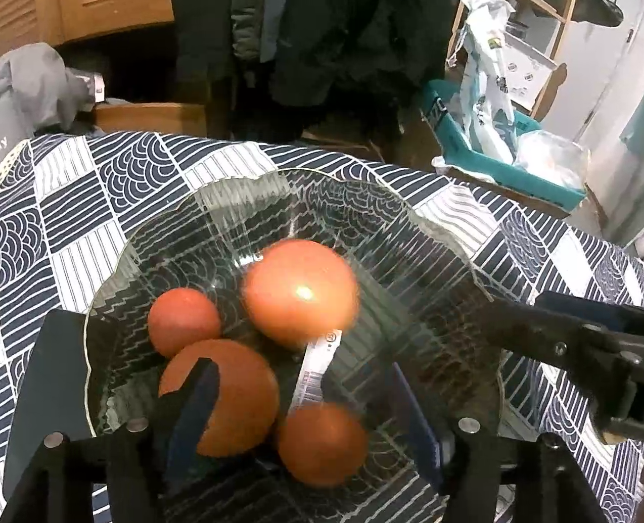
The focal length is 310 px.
For this image, determine the depth of pixel (316, 208). Use m.
Answer:
About 0.252m
If I'm looking through this camera, how far away is pixel (373, 366)? Use m.
Answer:
About 0.196m
I'd like the distance from the camera to pixel (468, 150). Use m.
Answer:
About 0.413m
Now find how far pixel (435, 169) is from pixel (377, 479). Use m.
Answer:
About 0.442m
